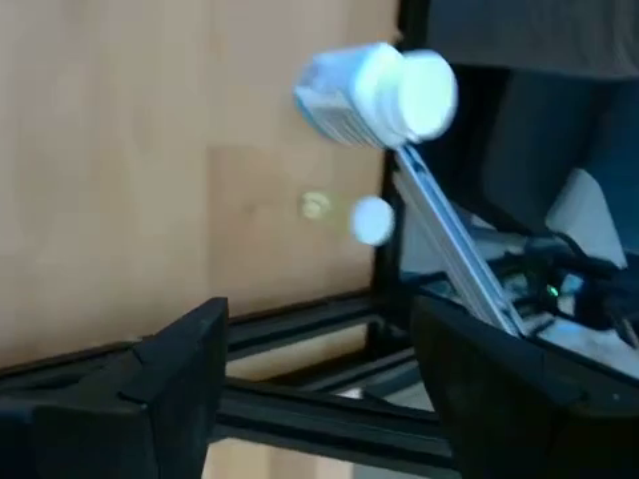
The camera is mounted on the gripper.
[INFO] the white bottle at (x=374, y=93) sideways correction (centimeters; positive means right): 4.0
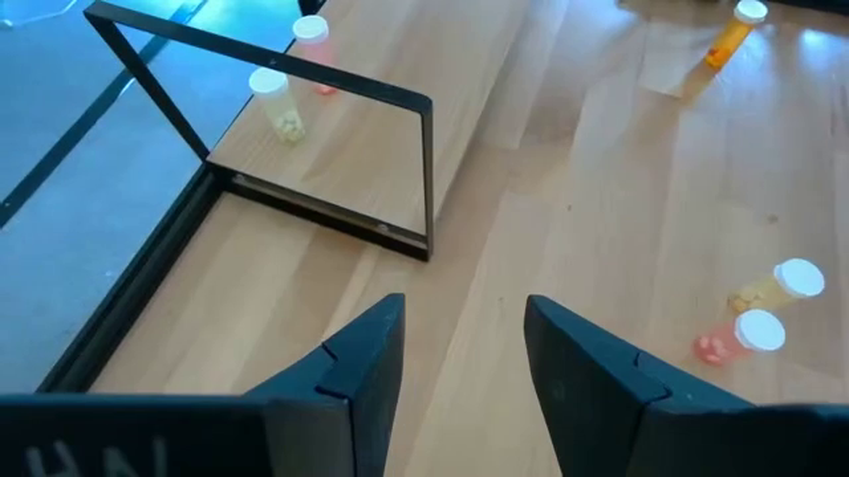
[INFO] the white cap at (x=759, y=329) sideways correction (centimeters; use signs: + is right): 20.8
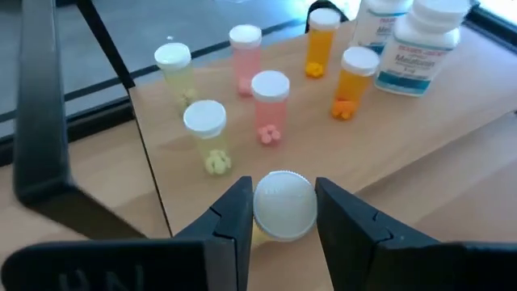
[INFO] the small medicine bottle at (x=205, y=113) sideways correction (centimeters; use signs: + is right): -4.5
